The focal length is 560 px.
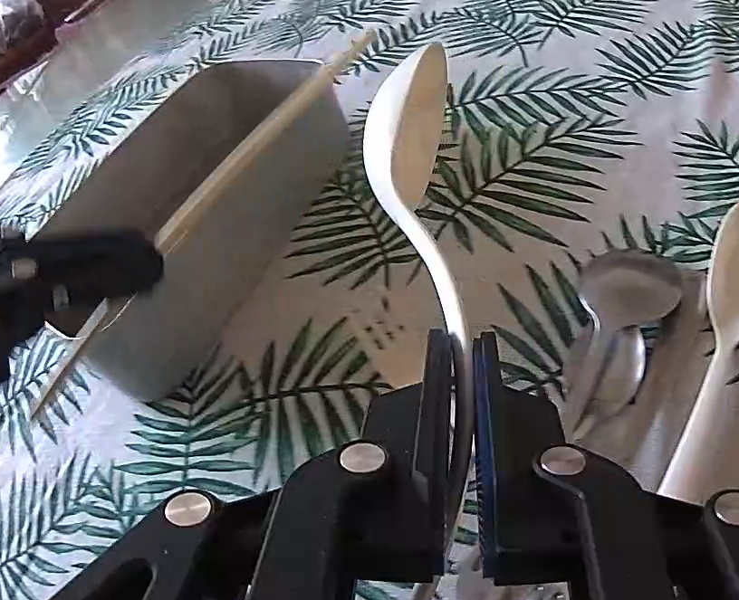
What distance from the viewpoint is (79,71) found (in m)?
0.65

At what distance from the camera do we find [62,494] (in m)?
0.24

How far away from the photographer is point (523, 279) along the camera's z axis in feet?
0.77

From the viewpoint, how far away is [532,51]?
13.59 inches

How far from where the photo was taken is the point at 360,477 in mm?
80

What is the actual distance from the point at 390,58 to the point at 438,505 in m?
0.38

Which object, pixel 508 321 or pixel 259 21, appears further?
pixel 259 21

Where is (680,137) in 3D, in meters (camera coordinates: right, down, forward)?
(0.165, -0.084, 0.255)

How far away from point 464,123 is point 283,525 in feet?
0.92

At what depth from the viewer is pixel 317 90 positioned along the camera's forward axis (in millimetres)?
284

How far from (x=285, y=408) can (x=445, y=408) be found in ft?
0.48

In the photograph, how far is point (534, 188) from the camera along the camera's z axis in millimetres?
265

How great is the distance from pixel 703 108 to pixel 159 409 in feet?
1.08

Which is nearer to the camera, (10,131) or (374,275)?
(374,275)

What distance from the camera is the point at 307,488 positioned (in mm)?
78

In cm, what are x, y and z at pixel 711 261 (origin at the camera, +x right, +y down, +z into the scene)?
(13.5, -1.2, 19.3)

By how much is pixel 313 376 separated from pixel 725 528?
0.626ft

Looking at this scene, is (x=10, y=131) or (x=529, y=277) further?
(x=10, y=131)

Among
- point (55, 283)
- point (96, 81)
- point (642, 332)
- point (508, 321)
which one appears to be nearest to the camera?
point (55, 283)

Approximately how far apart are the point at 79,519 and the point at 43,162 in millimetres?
401

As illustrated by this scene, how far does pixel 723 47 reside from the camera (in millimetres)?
290

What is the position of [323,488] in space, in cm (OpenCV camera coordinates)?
(-0.7, 2.7, 7.8)

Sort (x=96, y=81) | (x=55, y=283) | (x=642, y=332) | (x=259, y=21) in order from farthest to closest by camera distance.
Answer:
(x=96, y=81) → (x=259, y=21) → (x=642, y=332) → (x=55, y=283)
